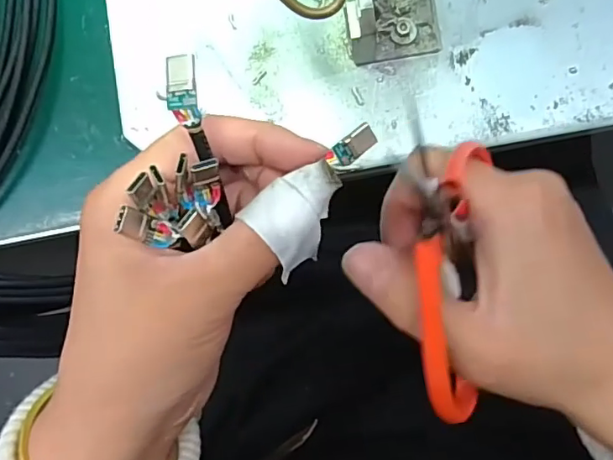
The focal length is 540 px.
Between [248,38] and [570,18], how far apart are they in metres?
0.15

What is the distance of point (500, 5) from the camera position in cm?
23.2

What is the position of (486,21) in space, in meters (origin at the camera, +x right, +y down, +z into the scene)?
(0.082, -0.095, 0.232)

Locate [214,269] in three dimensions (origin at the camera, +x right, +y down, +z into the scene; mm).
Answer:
(-26, 11, 156)

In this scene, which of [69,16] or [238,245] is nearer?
[238,245]

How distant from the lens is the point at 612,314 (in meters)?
0.19

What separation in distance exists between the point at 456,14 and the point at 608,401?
16.6cm

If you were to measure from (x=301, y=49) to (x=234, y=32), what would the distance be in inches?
1.30

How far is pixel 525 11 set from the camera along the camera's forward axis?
0.755ft

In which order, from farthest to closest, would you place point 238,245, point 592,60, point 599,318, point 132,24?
point 132,24 > point 592,60 > point 599,318 > point 238,245

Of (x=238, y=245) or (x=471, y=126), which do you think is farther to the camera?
(x=471, y=126)

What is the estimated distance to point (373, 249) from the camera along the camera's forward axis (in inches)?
6.68

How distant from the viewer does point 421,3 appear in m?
0.23

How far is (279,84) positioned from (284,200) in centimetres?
10.4

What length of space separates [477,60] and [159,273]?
6.51 inches

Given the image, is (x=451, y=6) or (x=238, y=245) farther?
(x=451, y=6)

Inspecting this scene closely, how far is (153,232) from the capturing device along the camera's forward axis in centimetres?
15.9

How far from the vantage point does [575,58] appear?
227 mm

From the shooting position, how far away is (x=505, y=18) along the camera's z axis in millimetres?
231

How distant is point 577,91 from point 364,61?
9.5 centimetres

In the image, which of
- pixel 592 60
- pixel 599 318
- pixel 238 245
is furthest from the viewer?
pixel 592 60

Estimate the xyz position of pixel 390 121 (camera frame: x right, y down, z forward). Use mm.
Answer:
(38, -50, 238)

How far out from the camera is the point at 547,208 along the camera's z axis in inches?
6.82
